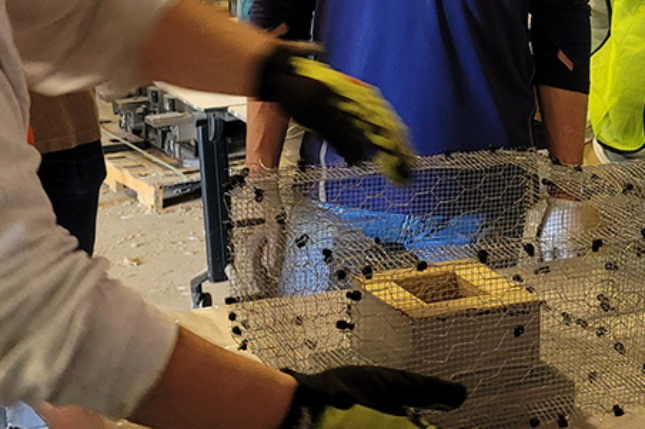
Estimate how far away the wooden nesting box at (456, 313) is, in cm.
115.5
